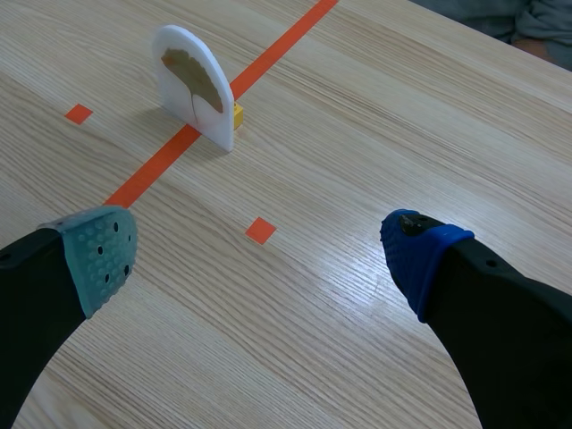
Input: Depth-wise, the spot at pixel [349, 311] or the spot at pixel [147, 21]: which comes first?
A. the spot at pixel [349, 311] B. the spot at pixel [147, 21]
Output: A.
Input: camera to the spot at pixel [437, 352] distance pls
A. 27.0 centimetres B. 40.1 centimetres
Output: A.
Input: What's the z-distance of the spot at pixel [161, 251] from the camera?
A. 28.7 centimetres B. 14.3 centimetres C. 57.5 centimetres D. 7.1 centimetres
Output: A.
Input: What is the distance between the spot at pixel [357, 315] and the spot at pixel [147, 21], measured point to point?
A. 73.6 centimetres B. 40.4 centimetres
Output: B.
